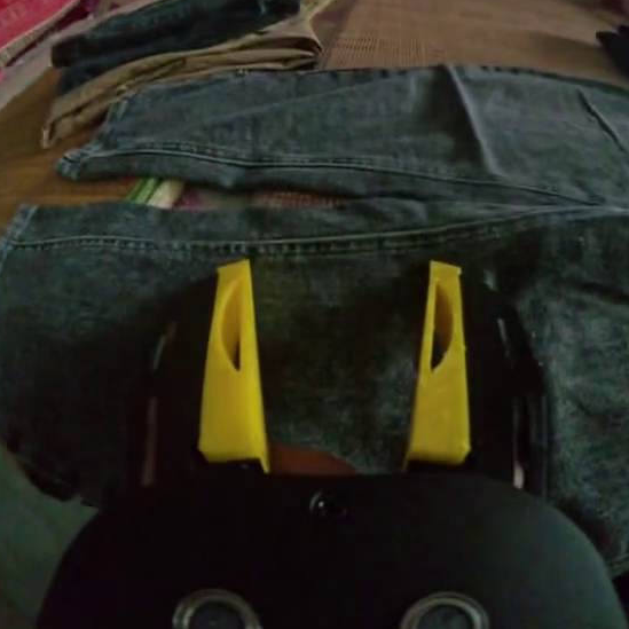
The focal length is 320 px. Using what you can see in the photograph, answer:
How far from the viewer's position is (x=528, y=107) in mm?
288

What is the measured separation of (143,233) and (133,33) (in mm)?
402

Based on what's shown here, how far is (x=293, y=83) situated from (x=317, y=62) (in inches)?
3.96

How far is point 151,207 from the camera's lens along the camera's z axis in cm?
26.3

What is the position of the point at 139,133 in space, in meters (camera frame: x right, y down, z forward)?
(-0.221, -0.210, 0.322)

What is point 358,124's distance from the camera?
0.292 m

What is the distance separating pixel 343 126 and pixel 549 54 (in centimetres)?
55.1

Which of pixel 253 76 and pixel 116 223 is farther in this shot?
pixel 253 76

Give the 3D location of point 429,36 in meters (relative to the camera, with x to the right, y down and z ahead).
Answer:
(0.208, -0.513, 0.428)

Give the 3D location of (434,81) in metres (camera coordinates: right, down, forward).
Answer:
(0.146, -0.284, 0.311)

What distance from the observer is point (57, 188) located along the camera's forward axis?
1.001 ft

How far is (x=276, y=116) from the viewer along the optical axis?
0.298 meters

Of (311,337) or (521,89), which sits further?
(521,89)

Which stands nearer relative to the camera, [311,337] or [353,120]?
[311,337]

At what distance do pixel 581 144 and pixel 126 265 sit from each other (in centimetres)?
48.4

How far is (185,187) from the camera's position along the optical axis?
0.946ft

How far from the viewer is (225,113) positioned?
323mm

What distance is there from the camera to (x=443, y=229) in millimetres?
215

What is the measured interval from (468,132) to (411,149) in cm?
7.2

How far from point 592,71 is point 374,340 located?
0.719 m

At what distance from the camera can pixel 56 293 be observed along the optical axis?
0.715ft
